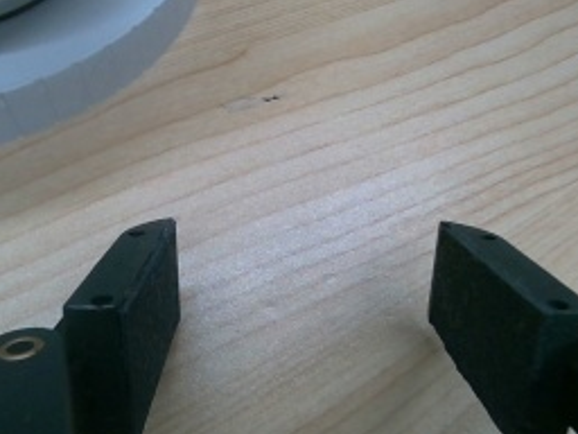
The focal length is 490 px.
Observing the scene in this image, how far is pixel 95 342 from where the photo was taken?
0.064m

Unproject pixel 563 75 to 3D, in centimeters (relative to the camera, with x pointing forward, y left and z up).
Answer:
(16.4, -8.8, 4.5)

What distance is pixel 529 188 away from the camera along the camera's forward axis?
0.449 ft

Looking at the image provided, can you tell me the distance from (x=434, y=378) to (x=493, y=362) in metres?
0.031

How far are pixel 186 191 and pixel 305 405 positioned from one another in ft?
0.194

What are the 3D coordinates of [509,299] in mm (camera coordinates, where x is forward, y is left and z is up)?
(73, -32, -12)

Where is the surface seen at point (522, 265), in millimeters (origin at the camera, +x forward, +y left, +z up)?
(78, -36, -8)

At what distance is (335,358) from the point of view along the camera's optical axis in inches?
4.15

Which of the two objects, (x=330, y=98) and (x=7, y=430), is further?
(x=330, y=98)

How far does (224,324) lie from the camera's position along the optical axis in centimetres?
10.6

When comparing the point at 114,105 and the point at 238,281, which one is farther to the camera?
the point at 114,105

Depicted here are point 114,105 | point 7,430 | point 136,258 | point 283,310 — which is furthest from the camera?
point 114,105

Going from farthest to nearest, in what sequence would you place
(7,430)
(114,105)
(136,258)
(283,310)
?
(114,105) > (283,310) > (136,258) > (7,430)

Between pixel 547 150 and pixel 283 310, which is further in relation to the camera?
pixel 547 150

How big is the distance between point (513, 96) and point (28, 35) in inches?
5.59

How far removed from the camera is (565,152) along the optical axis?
0.146 metres

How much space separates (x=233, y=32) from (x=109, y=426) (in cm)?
12.6

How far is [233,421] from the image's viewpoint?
9.6 centimetres

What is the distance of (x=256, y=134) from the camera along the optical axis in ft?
0.446

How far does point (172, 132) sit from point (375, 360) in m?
0.079

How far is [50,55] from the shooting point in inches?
4.90

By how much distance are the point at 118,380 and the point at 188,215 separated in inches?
2.31

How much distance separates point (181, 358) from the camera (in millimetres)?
101
